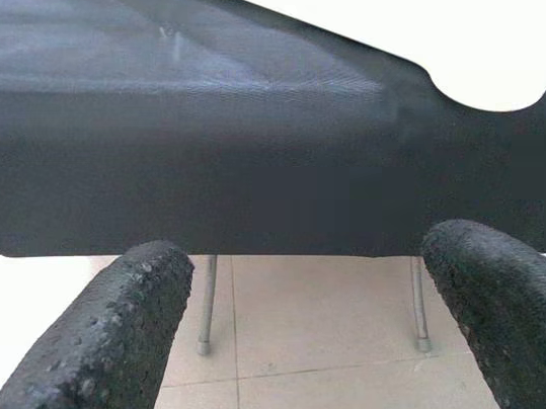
Prompt: I'd like the distance from the camera to the point at (251,79).
Response: 24.7 cm.

Prompt: How far away does the point at (95,24) sit from the point where this was shot?
Response: 27.8 cm.

Prompt: Could you estimate how far the point at (507,259) is from the camera?
Response: 7.6 cm.

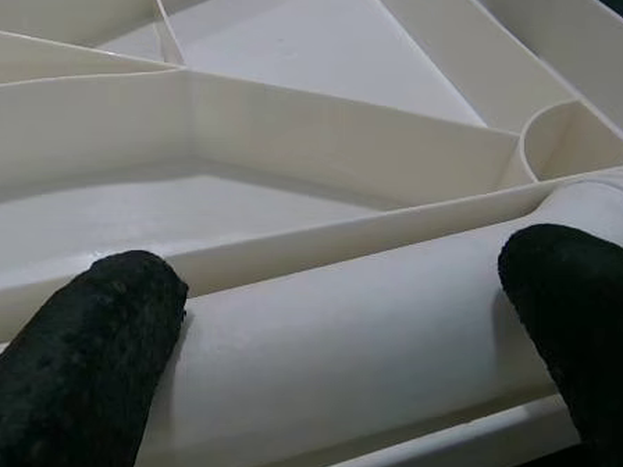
Prompt: I'd like the distance from the camera to the point at (134,356).
Response: 7.8 cm.

Prompt: How far away does the point at (459,321) sit from the point where this was shot?
Response: 10.2 cm.

Prompt: Could you estimate how far the point at (216,45) is from the camera?
Response: 22.2 cm.

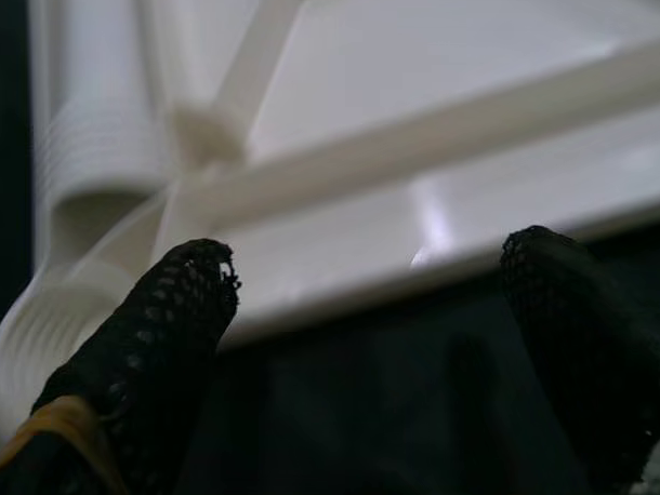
Prompt: I'd like the distance from the camera to the point at (86,106).
Response: 15.9 cm.

Prompt: How far away does the point at (523,232) sit from the point where this was shot?
Response: 9.4 cm.

Prompt: Could you estimate how far the point at (578,125) is from the camera?
Response: 15.7 cm.

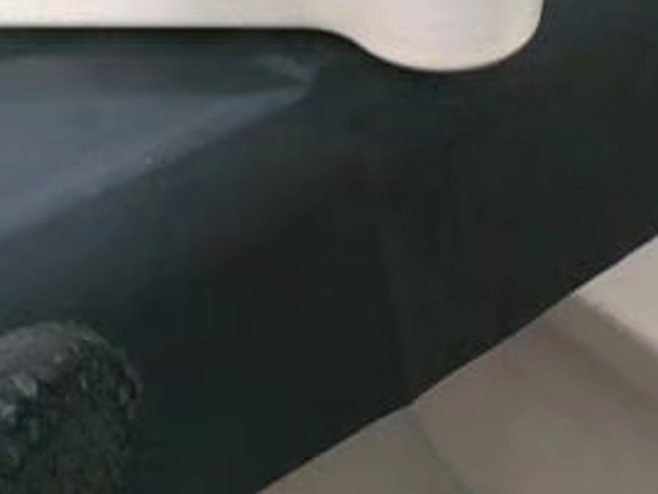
Prompt: I'd like the distance from the camera to the point at (522,289).
Response: 30.9 cm.

Prompt: How far away does the point at (20,482) sit from the point where this was shot?
Response: 7.5 cm.

Prompt: Could you estimate how far the point at (517,162) is from the camera?
Response: 28.8 cm.

